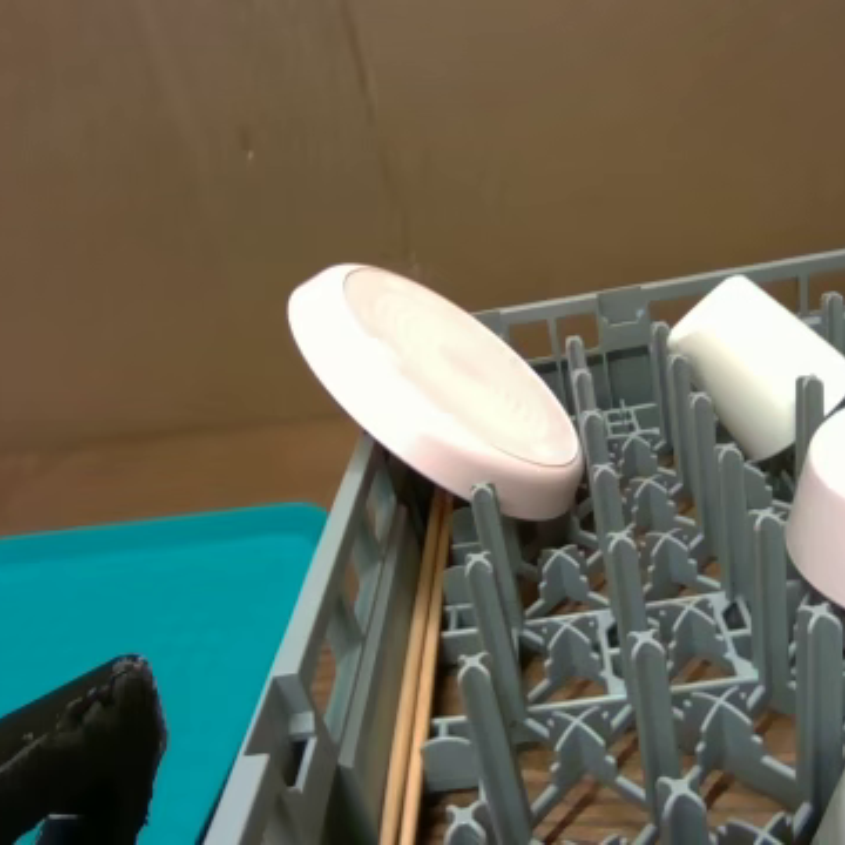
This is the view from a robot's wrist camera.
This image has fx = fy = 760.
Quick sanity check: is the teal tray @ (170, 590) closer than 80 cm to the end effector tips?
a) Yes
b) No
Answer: a
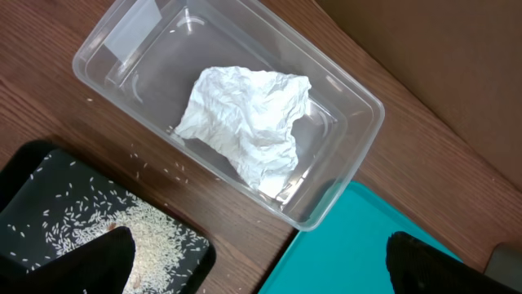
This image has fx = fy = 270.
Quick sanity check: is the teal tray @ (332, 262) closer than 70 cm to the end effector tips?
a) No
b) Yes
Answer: b
